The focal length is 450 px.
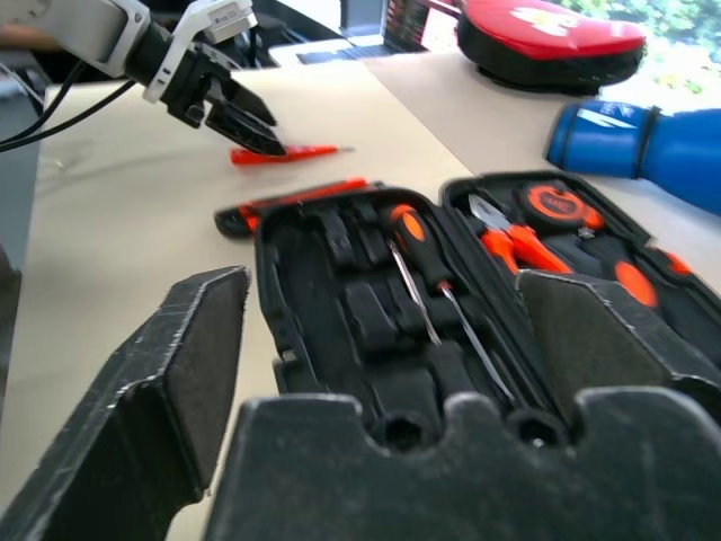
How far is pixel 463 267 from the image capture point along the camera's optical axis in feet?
1.004

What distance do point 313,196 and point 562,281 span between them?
28.1 centimetres

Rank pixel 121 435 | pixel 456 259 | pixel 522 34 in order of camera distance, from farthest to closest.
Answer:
pixel 522 34, pixel 456 259, pixel 121 435

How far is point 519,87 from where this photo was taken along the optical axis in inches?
22.06

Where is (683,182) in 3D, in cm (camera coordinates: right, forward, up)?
(27.9, 37.4, 7.3)

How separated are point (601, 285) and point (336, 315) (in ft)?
0.713

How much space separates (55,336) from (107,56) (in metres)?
0.207

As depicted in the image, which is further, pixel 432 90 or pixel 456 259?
pixel 432 90

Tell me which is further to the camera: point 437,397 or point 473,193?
point 473,193

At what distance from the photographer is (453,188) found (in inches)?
14.56

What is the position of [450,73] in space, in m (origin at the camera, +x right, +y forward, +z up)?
(0.129, 0.596, 0.261)

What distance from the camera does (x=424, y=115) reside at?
19.77 inches

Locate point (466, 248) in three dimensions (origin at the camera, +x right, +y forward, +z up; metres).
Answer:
(0.080, 0.316, 0.014)

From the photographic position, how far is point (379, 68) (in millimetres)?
600

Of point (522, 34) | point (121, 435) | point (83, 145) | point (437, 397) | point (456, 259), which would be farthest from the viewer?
point (522, 34)

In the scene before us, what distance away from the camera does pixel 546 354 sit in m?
0.091

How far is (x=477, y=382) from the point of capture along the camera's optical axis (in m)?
0.246

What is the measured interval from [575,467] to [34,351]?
310mm

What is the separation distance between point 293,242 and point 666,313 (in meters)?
0.254

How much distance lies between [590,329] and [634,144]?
1.300 feet

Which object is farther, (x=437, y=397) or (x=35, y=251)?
(x=35, y=251)

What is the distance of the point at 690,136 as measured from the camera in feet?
1.193

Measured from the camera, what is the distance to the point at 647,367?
0.061 meters
